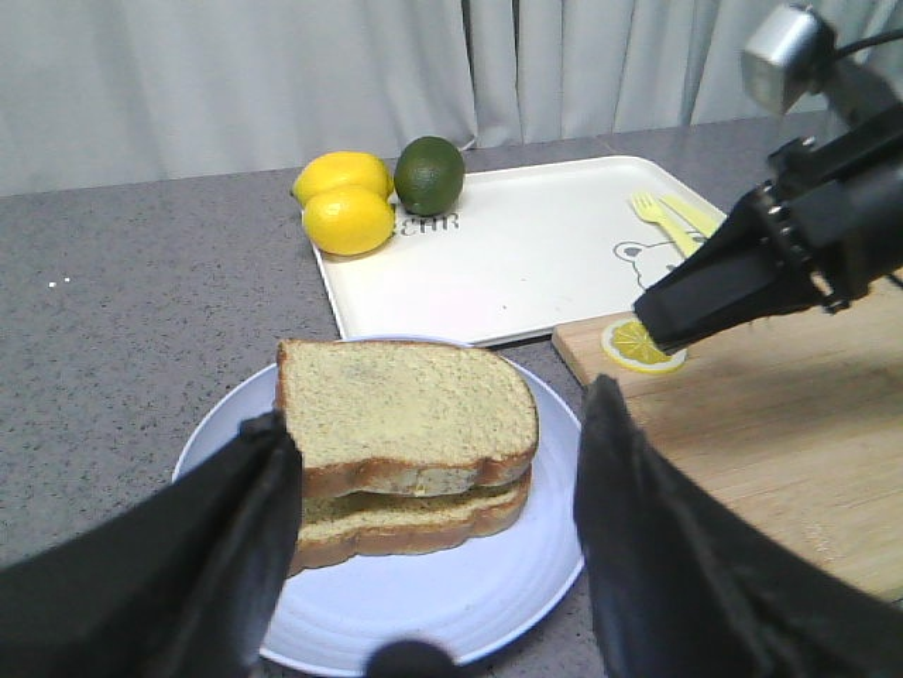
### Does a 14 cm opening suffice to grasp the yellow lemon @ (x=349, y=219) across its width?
yes

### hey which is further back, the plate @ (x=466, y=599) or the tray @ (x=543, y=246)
the tray

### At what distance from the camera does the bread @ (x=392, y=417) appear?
roughly 36 cm

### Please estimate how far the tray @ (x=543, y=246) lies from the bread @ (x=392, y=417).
roughly 30 cm

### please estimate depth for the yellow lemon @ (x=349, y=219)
roughly 57 cm

